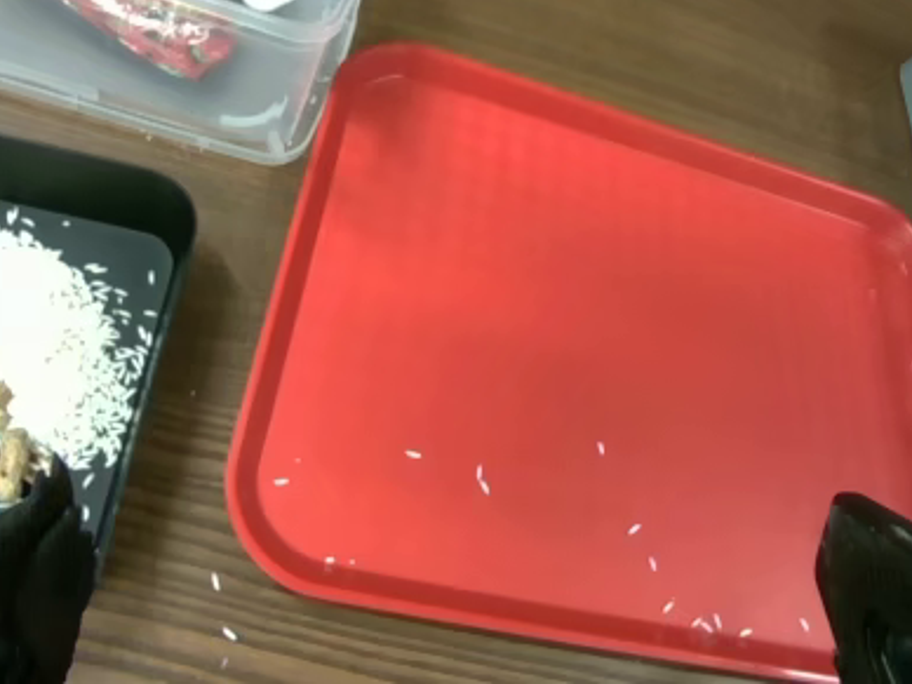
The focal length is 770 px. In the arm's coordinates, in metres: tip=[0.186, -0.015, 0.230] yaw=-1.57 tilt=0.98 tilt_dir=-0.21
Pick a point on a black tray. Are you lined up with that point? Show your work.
Black tray: pixel (106, 210)
Where the gripper would land if lowered straight down: (266, 626)
Offset right in the picture ~ -0.093 m
Offset up in the picture ~ 0.169 m
Picture right, in the arm's axes = (cos(yaw), sin(yaw)) = (cos(-1.57), sin(-1.57)) = (0.001, -1.000)
Picture up, in the arm's axes = (-sin(yaw), cos(yaw)) = (1.000, 0.001)
Move = offset right * picture right + offset up * picture up = -0.093 * (0.001, -1.000) + 0.169 * (1.000, 0.001) = (0.169, 0.093) m
Goal = tip + move = (0.186, -0.015) + (0.169, 0.093) = (0.355, 0.078) m
Length of the move = sqrt(0.169**2 + 0.093**2) = 0.193 m
Lined up (within 0.02 m)? 0.193 >= 0.02, so no
